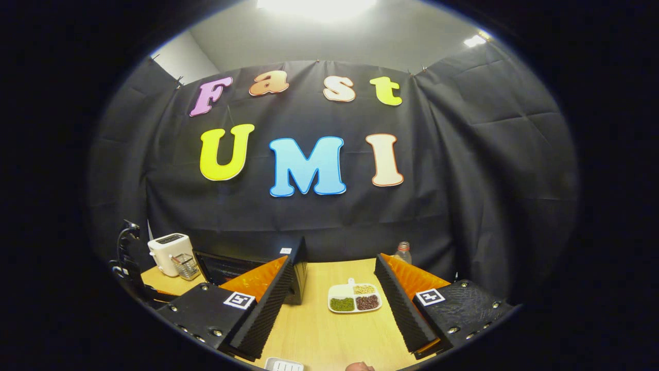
Depth reading at the surface at column 423, row 171?
0.775 m.

From this vantage point, how far off is the surface at column 347, row 271?
0.557 m.

Camera distance of the surface at column 362, row 184?
0.735 m.

What distance separates the surface at column 245, row 252 from the camera?
0.383 m.

Give me the depth of the surface at column 334, row 271.
0.565 m.

